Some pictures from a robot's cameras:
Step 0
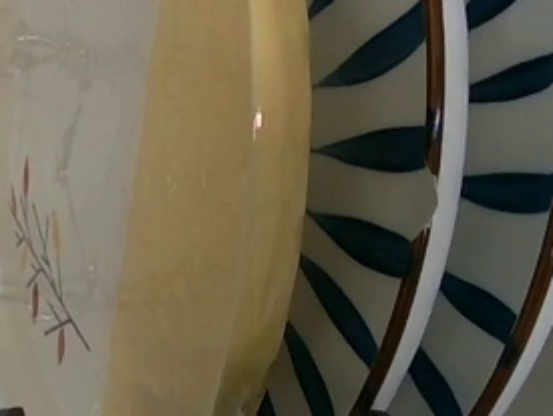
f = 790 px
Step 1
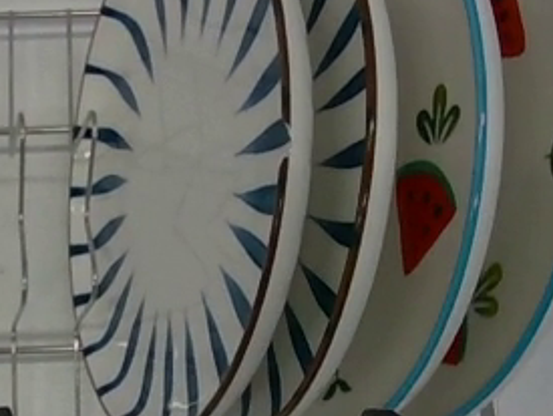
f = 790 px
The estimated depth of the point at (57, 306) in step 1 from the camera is 38.3 centimeters.
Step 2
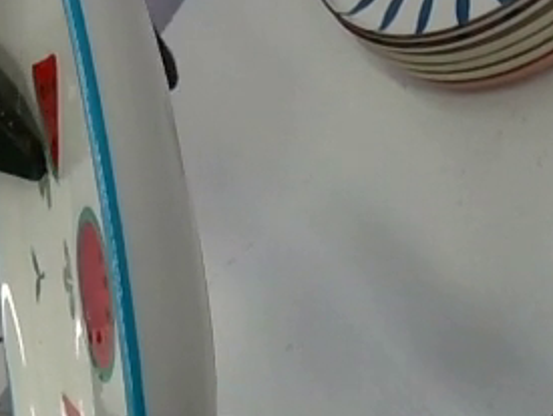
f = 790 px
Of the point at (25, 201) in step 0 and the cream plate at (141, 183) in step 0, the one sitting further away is the point at (25, 201) in step 0.
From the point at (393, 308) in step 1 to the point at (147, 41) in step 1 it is 14.7 centimeters.
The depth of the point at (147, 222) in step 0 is 15.7 centimeters.
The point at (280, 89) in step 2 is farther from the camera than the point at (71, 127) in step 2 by 41.2 centimeters.
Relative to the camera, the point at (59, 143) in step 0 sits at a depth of 19.8 centimeters.
